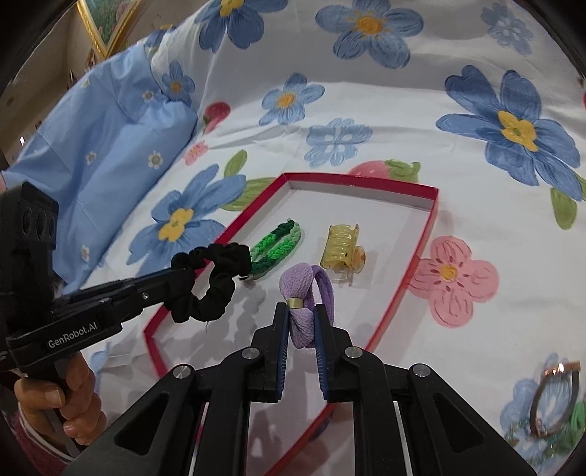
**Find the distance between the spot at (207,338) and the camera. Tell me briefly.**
20.3cm.

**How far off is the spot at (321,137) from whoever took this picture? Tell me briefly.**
About 33.2cm.

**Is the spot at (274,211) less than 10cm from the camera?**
No.

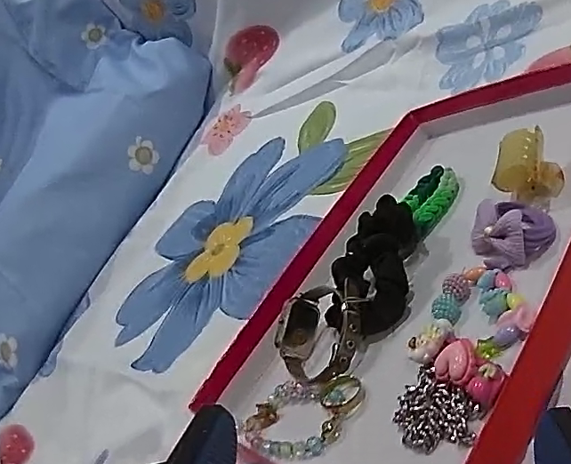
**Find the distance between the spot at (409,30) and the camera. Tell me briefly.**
51.0cm.

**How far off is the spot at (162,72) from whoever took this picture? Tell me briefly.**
About 77.6cm.

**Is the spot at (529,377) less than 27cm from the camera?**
Yes.

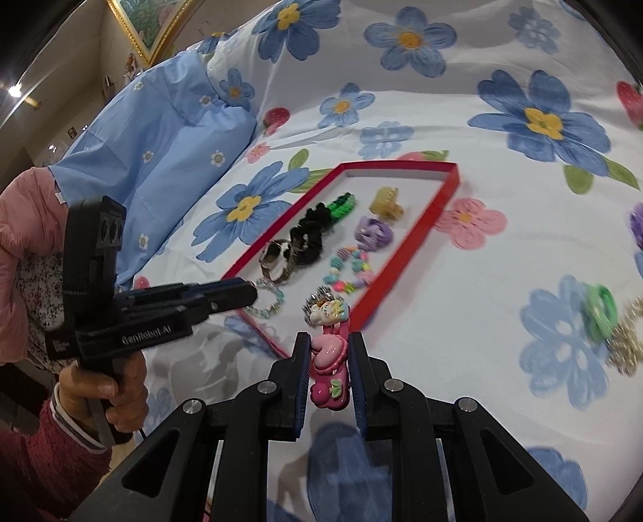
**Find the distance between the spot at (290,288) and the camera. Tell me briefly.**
28.2cm.

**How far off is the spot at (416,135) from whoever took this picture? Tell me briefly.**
About 35.5cm.

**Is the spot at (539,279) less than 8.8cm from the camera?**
No.

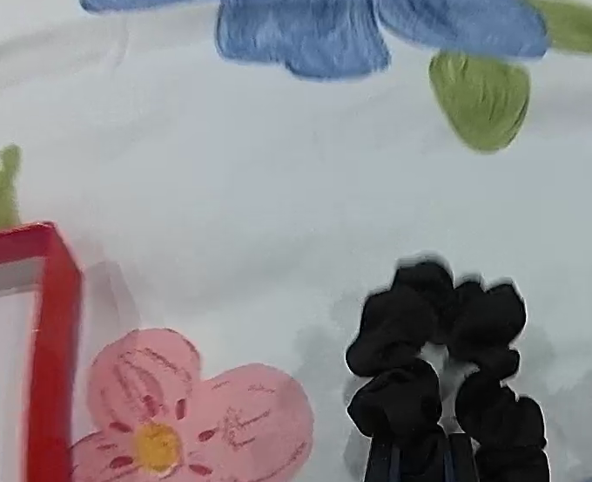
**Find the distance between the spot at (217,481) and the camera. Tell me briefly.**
14.0cm.

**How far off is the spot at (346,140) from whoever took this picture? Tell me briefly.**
About 20.8cm.

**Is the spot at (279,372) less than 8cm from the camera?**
No.

